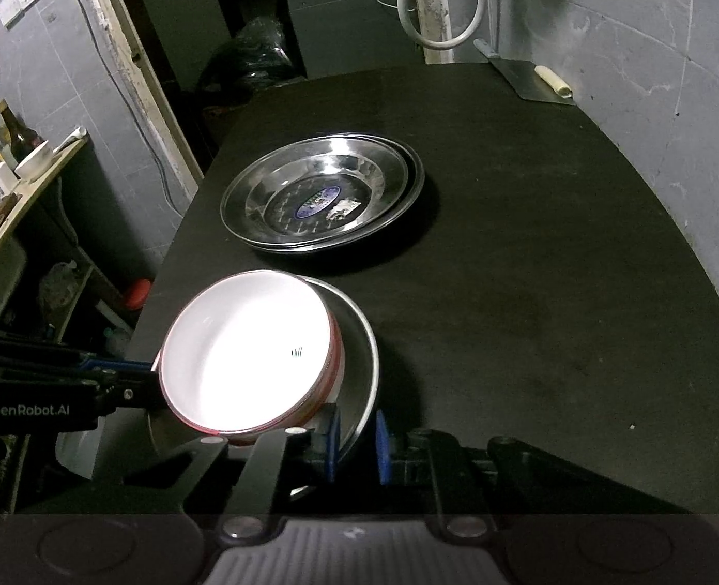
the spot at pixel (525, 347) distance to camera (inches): 8.5
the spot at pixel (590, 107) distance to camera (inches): 15.0
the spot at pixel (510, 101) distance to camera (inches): 16.8
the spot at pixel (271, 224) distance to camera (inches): 12.3
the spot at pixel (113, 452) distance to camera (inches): 8.5
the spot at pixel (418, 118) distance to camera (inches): 16.6
